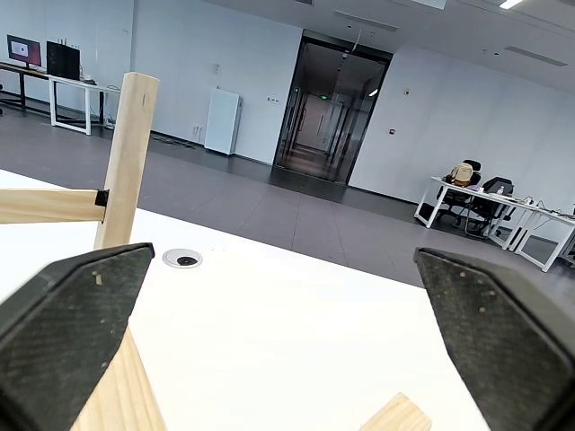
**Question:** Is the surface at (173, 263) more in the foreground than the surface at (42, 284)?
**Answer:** No

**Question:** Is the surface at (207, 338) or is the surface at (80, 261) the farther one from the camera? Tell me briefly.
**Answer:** Probably the surface at (207, 338).

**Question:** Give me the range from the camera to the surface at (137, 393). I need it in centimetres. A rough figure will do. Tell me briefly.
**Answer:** I'd estimate 22 centimeters.

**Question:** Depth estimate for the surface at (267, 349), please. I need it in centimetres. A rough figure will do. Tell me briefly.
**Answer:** Somewhere near 30 centimeters.

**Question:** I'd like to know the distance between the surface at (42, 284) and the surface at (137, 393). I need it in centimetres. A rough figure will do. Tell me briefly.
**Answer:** Around 21 centimeters.

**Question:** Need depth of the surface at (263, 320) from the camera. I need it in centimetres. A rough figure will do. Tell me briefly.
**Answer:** Looks like 35 centimeters.

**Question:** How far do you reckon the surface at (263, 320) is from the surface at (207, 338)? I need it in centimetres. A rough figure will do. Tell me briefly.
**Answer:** ~8 centimeters

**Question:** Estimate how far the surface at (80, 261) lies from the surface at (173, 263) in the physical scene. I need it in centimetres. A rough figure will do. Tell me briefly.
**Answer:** Best guess: 37 centimeters.

